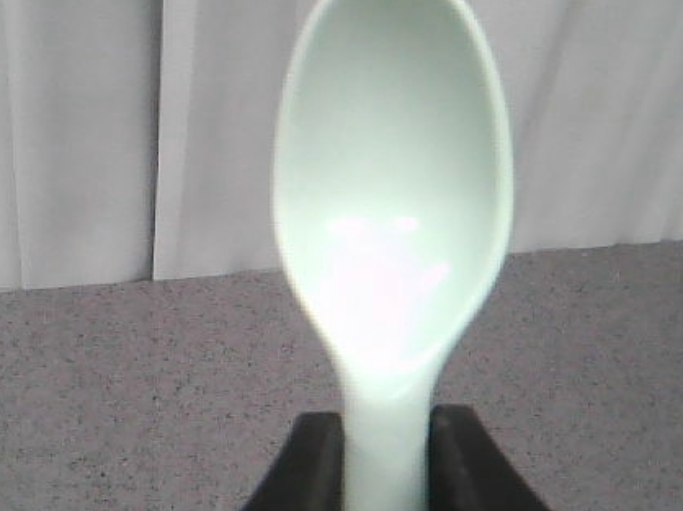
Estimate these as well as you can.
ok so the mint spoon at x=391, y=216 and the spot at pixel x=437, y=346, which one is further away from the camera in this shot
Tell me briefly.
The mint spoon at x=391, y=216 is further.

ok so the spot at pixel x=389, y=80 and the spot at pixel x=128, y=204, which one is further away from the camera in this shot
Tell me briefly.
The spot at pixel x=128, y=204 is further.

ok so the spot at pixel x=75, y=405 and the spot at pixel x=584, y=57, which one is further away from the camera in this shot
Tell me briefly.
The spot at pixel x=584, y=57 is further.

